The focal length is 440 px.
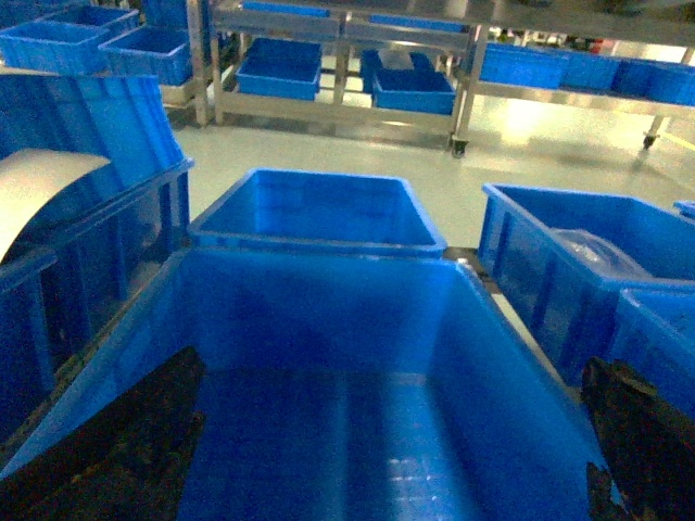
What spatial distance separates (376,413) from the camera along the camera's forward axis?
491 mm

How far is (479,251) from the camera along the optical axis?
0.944m

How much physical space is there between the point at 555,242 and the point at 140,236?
62.0cm

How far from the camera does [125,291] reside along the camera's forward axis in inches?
25.06

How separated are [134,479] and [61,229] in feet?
1.674

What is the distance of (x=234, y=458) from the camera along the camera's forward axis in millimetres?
415

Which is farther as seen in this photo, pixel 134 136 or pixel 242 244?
pixel 134 136

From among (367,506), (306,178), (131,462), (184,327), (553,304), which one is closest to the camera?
(131,462)

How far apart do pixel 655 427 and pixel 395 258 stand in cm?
42.4

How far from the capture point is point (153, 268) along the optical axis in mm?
743

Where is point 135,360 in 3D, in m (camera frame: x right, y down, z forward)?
(-0.166, 0.067, 0.328)

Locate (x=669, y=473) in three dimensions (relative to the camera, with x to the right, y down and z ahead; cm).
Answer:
(5.3, 3.4, 7.3)

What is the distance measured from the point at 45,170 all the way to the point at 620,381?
1.700 ft

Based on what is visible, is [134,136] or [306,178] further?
[306,178]

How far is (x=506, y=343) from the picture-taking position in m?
0.365

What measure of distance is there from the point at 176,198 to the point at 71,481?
821 millimetres

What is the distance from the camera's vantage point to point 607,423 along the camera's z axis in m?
0.091

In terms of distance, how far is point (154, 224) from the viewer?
0.746 meters

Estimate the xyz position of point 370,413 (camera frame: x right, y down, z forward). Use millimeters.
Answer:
(15, 159, 491)

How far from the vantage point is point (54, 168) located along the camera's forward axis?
436 millimetres

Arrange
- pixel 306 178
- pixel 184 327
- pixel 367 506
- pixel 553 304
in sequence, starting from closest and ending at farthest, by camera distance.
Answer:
pixel 367 506 < pixel 184 327 < pixel 553 304 < pixel 306 178

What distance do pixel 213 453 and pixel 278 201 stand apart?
578mm

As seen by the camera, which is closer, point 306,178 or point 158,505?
point 158,505
